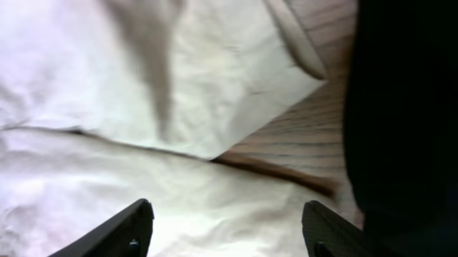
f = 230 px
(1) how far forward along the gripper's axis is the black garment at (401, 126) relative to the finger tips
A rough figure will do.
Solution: 40 mm
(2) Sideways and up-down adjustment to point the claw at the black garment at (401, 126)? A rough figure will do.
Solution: right by 93 mm; up by 21 mm
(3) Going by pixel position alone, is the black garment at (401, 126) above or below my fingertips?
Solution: above
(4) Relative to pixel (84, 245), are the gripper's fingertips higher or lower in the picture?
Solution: higher
